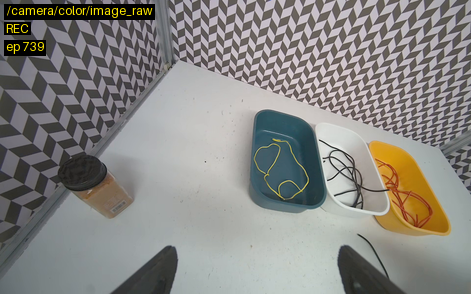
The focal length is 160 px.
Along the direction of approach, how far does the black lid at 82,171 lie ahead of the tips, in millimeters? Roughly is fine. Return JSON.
{"value_mm": 126}
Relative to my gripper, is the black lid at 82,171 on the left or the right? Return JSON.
{"value": "left"}
